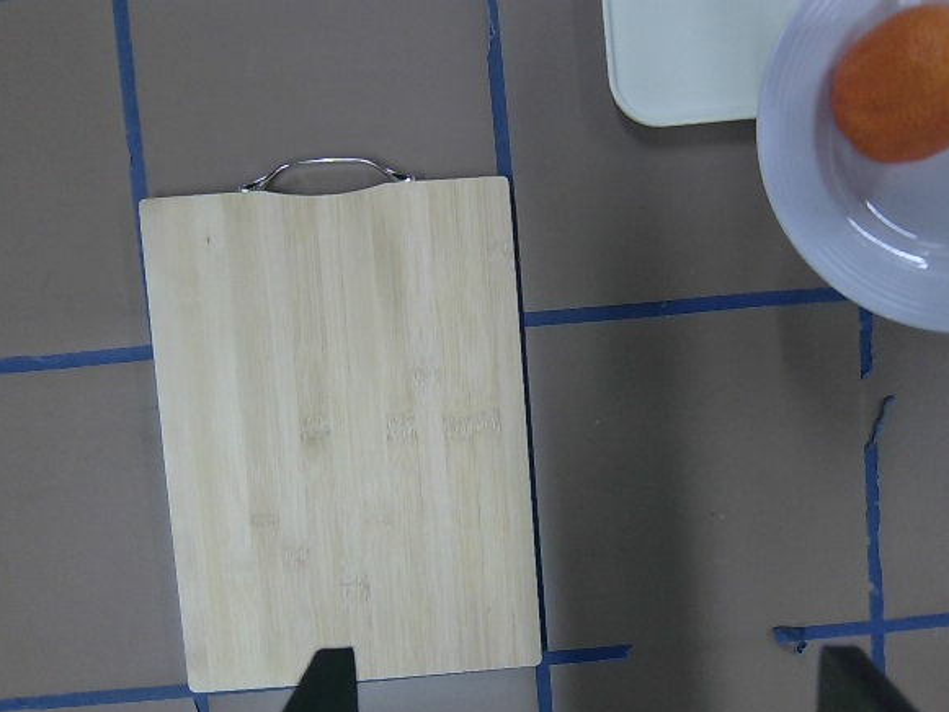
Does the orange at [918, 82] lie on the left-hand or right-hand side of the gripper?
right

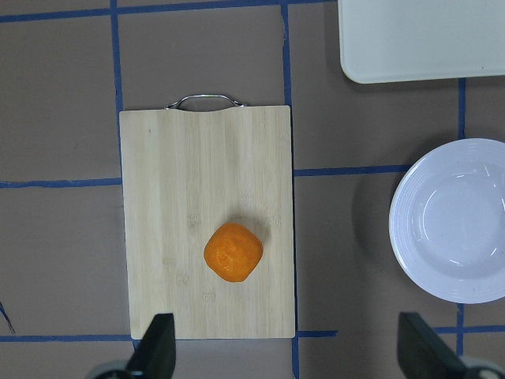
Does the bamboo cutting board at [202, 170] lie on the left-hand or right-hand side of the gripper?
left

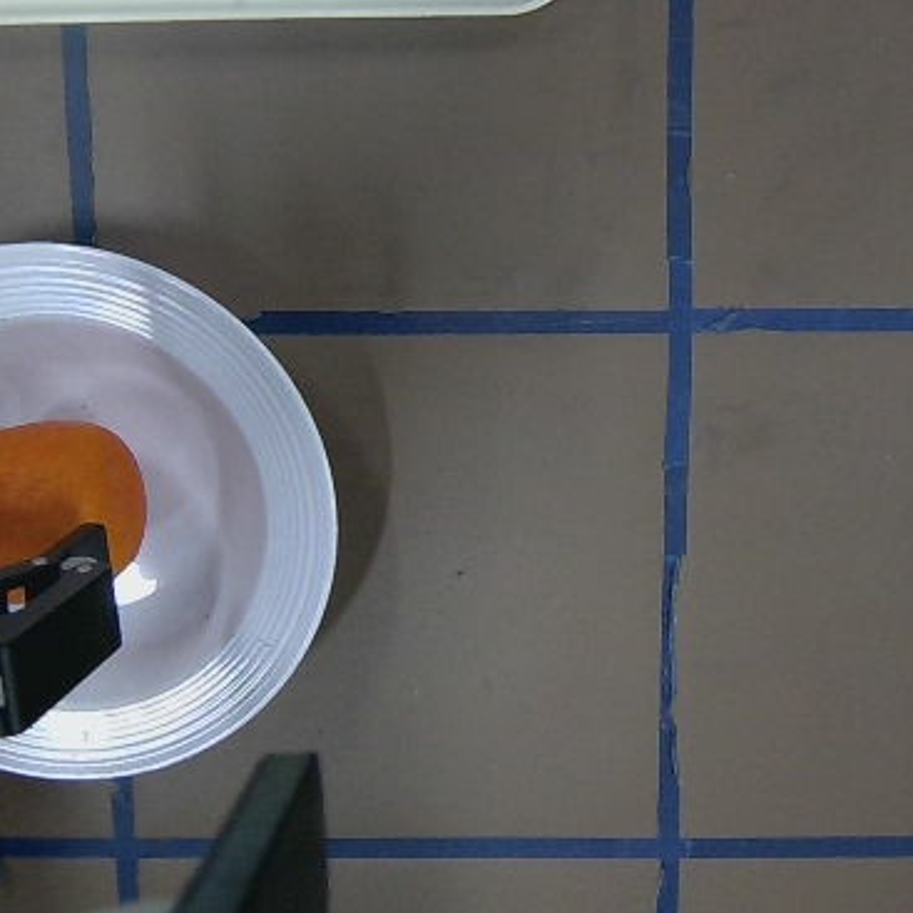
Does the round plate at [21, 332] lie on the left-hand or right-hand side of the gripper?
left

